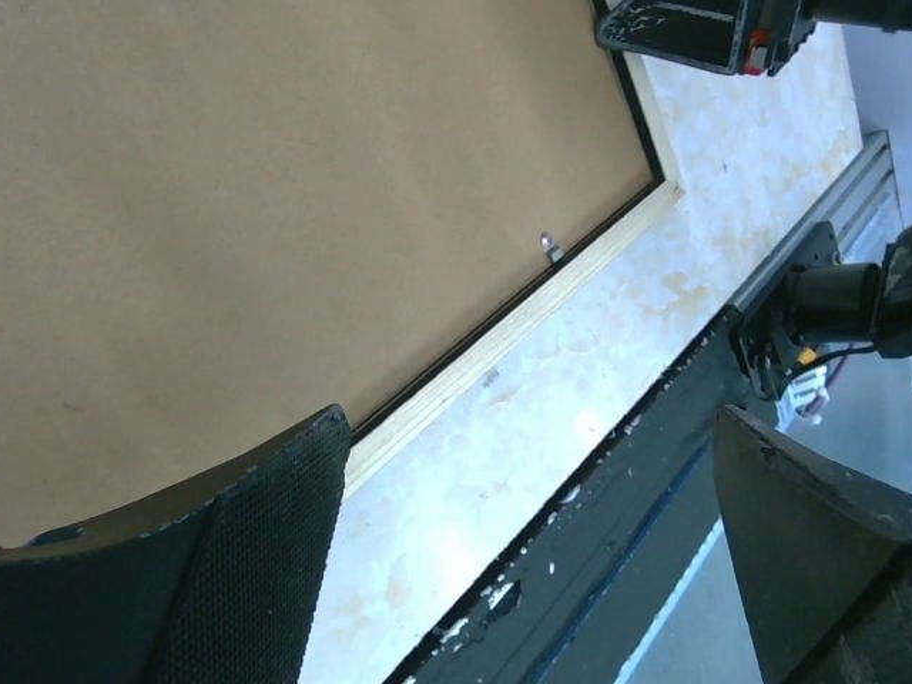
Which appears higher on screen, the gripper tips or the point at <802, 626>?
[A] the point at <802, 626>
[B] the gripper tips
B
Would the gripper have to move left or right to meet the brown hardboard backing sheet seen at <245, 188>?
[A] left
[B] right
A
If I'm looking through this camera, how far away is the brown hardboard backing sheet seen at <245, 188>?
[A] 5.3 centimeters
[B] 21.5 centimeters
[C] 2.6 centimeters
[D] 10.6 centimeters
B
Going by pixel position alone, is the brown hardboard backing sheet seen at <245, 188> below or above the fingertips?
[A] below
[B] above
B
